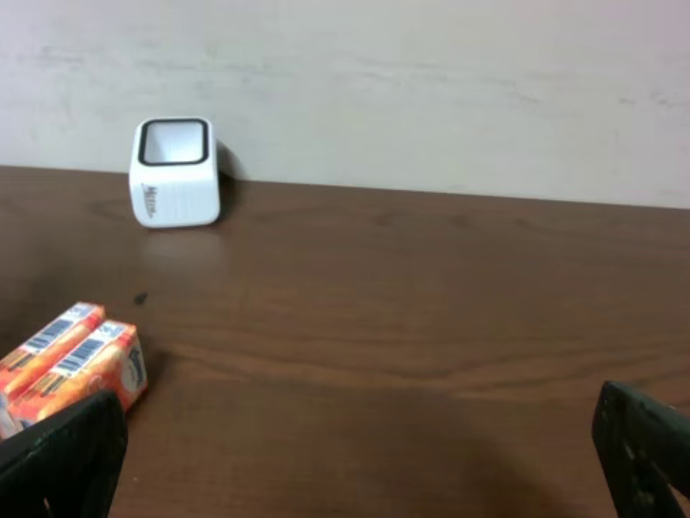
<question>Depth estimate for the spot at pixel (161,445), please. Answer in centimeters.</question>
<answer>The depth is 27.4 centimeters.</answer>
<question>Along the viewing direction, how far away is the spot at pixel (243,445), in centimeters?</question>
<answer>27.6 centimeters, roughly.</answer>
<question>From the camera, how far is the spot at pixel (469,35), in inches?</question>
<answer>Depth: 20.3 inches.</answer>
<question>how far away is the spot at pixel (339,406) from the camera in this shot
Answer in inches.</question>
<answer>Approximately 12.0 inches.</answer>
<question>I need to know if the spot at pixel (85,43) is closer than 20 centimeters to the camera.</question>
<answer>no</answer>
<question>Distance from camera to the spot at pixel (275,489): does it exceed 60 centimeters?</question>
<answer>no</answer>
